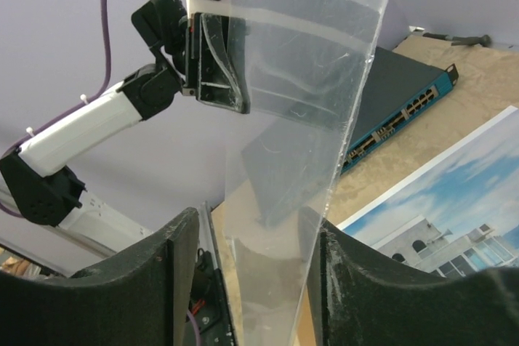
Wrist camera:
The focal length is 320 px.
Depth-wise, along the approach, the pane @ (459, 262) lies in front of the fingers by 87 millimetres.
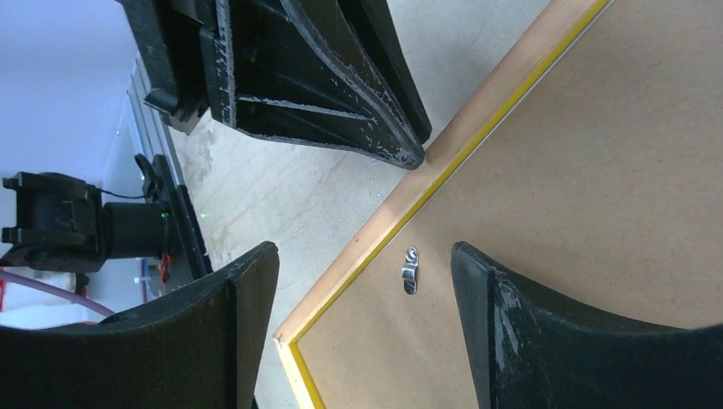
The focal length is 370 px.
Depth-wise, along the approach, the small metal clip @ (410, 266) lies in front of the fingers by 15 millimetres.
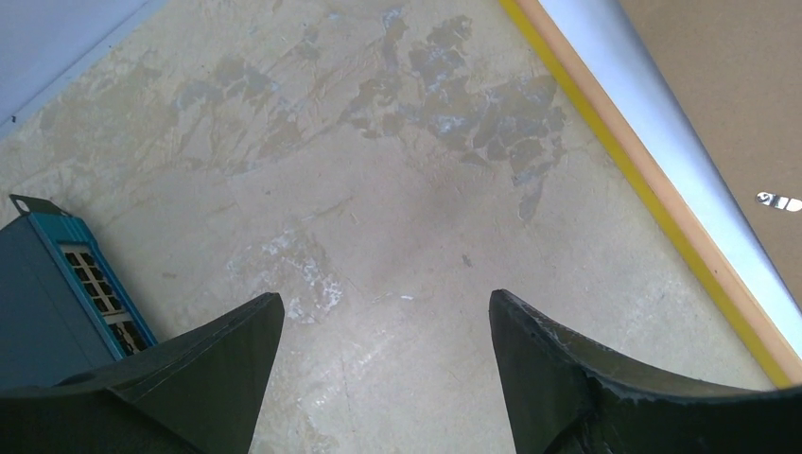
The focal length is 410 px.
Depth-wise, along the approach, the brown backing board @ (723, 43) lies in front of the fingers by 231 millimetres.
